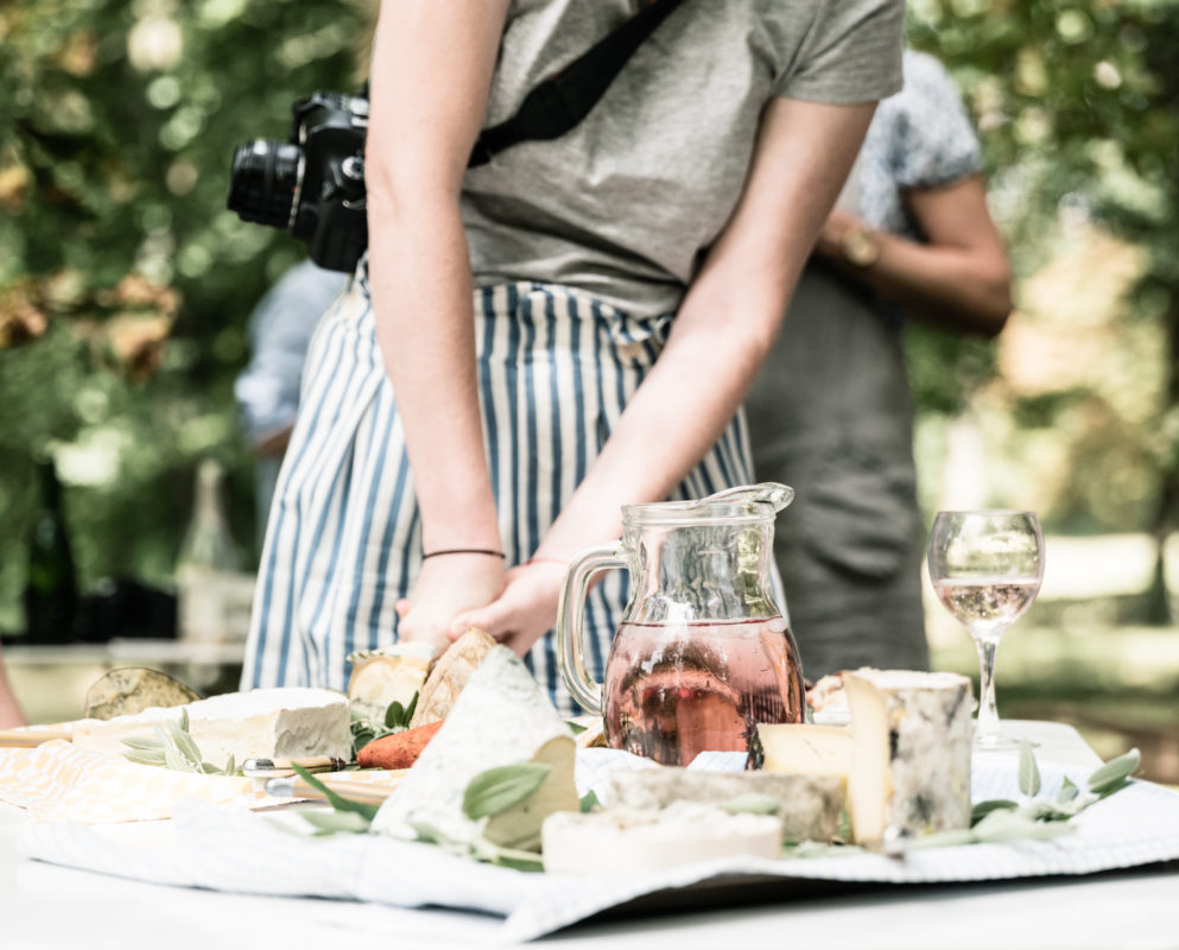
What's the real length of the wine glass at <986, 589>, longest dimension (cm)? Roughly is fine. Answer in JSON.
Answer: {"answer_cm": 17}
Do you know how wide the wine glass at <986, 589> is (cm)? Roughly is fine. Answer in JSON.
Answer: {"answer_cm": 8}
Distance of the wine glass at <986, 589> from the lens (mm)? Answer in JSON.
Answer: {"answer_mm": 1690}
